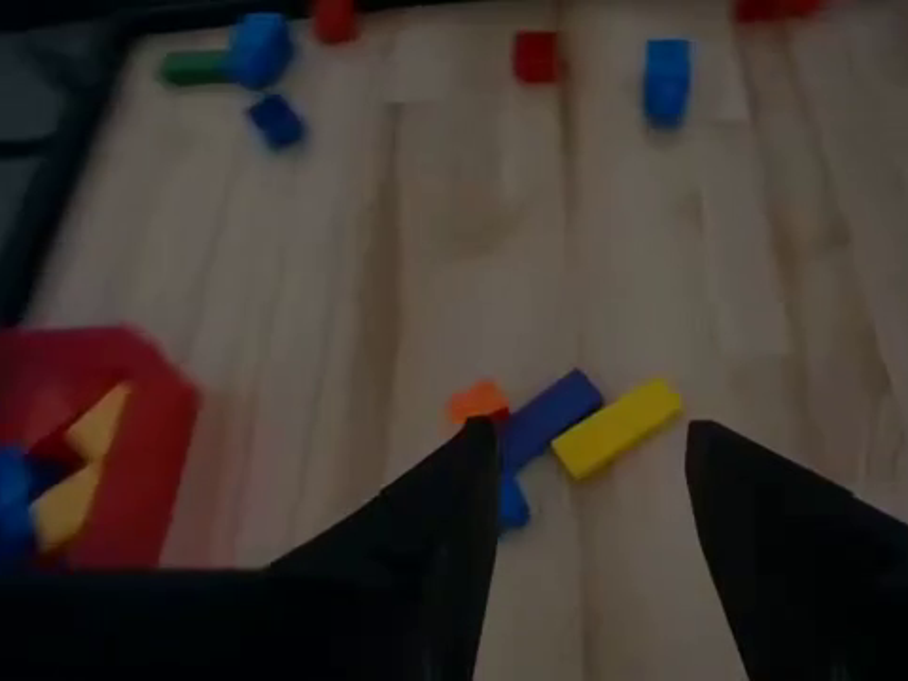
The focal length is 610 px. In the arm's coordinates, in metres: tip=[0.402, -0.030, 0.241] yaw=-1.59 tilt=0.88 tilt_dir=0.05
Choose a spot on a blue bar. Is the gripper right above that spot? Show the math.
Blue bar: pixel (553, 415)
Going straight down, the gripper lands at: (612, 613)
Error right in the image ≈ -0.028 m
Error up in the image ≈ 0.103 m
Image right, in the arm's axes = (cos(yaw), sin(yaw)) = (cos(-1.59), sin(-1.59)) = (-0.019, -1.000)
Image up, in the arm's axes = (-sin(yaw), cos(yaw)) = (1.000, -0.019)
Move = error right × image right + error up × image up = -0.028 × (-0.019, -1.000) + 0.103 × (1.000, -0.019) = (0.104, 0.026) m
Goal = tip + move = (0.402, -0.030) + (0.104, 0.026) = (0.506, -0.004) m
Distance to move = √(0.104² + 0.026²) = 0.107 m
Lined up (within 0.02 m)? 0.107 ≥ 0.02, so no
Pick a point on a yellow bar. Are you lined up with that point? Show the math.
Yellow bar: pixel (617, 430)
Going straight down, the gripper lands at: (612, 613)
Error right in the image ≈ 0.008 m
Error up in the image ≈ 0.092 m
Image right, in the arm's axes = (cos(yaw), sin(yaw)) = (cos(-1.59), sin(-1.59)) = (-0.019, -1.000)
Image up, in the arm's axes = (-sin(yaw), cos(yaw)) = (1.000, -0.019)
Move = error right × image right + error up × image up = 0.008 × (-0.019, -1.000) + 0.092 × (1.000, -0.019) = (0.092, -0.010) m
Goal = tip + move = (0.402, -0.030) + (0.092, -0.010) = (0.494, -0.040) m
Distance to move = √(0.092² + (-0.010)²) = 0.093 m
Lined up (within 0.02 m)? 0.093 ≥ 0.02, so no
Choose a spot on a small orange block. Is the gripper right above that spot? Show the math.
Small orange block: pixel (477, 401)
Going straight down, the gripper lands at: (612, 613)
Error right in the image ≈ -0.068 m
Error up in the image ≈ 0.106 m
Image right, in the arm's axes = (cos(yaw), sin(yaw)) = (cos(-1.59), sin(-1.59)) = (-0.019, -1.000)
Image up, in the arm's axes = (-sin(yaw), cos(yaw)) = (1.000, -0.019)
Move = error right × image right + error up × image up = -0.068 × (-0.019, -1.000) + 0.106 × (1.000, -0.019) = (0.107, 0.066) m
Goal = tip + move = (0.402, -0.030) + (0.107, 0.066) = (0.509, 0.036) m
Distance to move = √(0.107² + 0.066²) = 0.126 m
Lined up (within 0.02 m)? 0.126 ≥ 0.02, so no
